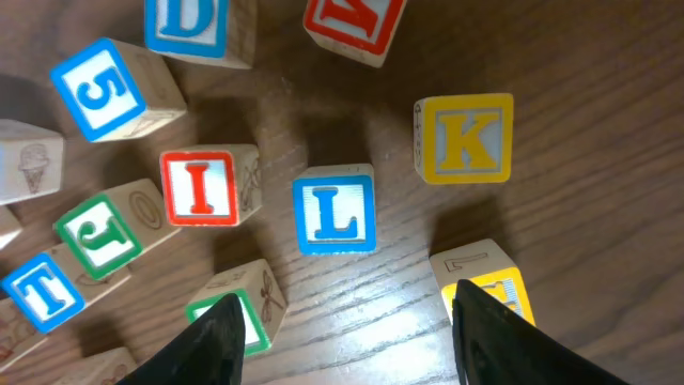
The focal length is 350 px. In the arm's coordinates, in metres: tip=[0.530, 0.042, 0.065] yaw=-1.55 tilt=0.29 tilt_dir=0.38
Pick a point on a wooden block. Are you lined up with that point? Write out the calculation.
Wooden block: at (118, 89)
Going straight down, the gripper lands at: (354, 242)
Error right in the picture ≈ -0.088 m
Error up in the picture ≈ 0.066 m
Picture right, in the arm's axes = (cos(yaw), sin(yaw)) = (cos(-1.55), sin(-1.55)) = (0.021, -1.000)
Picture up, in the arm's axes = (-sin(yaw), cos(yaw)) = (1.000, 0.021)
Move = error right × picture right + error up × picture up = -0.088 × (0.021, -1.000) + 0.066 × (1.000, 0.021) = (0.064, 0.089) m
Target = tip + move = (0.530, 0.042) + (0.064, 0.089) = (0.594, 0.131) m
Distance to move = √(0.064² + 0.089²) = 0.110 m
Lined up (within 0.02 m)? 0.110 ≥ 0.02, so no
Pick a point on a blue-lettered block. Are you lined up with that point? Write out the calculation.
Blue-lettered block: at (333, 190)
Going straight down, the gripper lands at: (354, 242)
Error right in the picture ≈ -0.006 m
Error up in the picture ≈ 0.029 m
Picture right, in the arm's axes = (cos(yaw), sin(yaw)) = (cos(-1.55), sin(-1.55)) = (0.021, -1.000)
Picture up, in the arm's axes = (-sin(yaw), cos(yaw)) = (1.000, 0.021)
Move = error right × picture right + error up × picture up = -0.006 × (0.021, -1.000) + 0.029 × (1.000, 0.021) = (0.029, 0.007) m
Target = tip + move = (0.530, 0.042) + (0.029, 0.007) = (0.559, 0.049) m
Distance to move = √(0.029² + 0.007²) = 0.030 m
Lined up (within 0.02 m)? 0.030 ≥ 0.02, so no
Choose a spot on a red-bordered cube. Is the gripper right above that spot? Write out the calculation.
Red-bordered cube: at (210, 172)
Going straight down, the gripper lands at: (354, 242)
Error right in the picture ≈ -0.053 m
Error up in the picture ≈ 0.035 m
Picture right, in the arm's axes = (cos(yaw), sin(yaw)) = (cos(-1.55), sin(-1.55)) = (0.021, -1.000)
Picture up, in the arm's axes = (-sin(yaw), cos(yaw)) = (1.000, 0.021)
Move = error right × picture right + error up × picture up = -0.053 × (0.021, -1.000) + 0.035 × (1.000, 0.021) = (0.034, 0.054) m
Target = tip + move = (0.530, 0.042) + (0.034, 0.054) = (0.564, 0.096) m
Distance to move = √(0.034² + 0.054²) = 0.064 m
Lined up (within 0.02 m)? 0.064 ≥ 0.02, so no
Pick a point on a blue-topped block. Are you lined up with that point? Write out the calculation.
Blue-topped block: at (36, 285)
Going straight down, the gripper lands at: (354, 242)
Error right in the picture ≈ -0.137 m
Error up in the picture ≈ -0.016 m
Picture right, in the arm's axes = (cos(yaw), sin(yaw)) = (cos(-1.55), sin(-1.55)) = (0.021, -1.000)
Picture up, in the arm's axes = (-sin(yaw), cos(yaw)) = (1.000, 0.021)
Move = error right × picture right + error up × picture up = -0.137 × (0.021, -1.000) + (-0.016) × (1.000, 0.021) = (-0.019, 0.137) m
Target = tip + move = (0.530, 0.042) + (-0.019, 0.137) = (0.511, 0.179) m
Distance to move = √((-0.019)² + 0.137²) = 0.138 m
Lined up (within 0.02 m)? 0.138 ≥ 0.02, so no
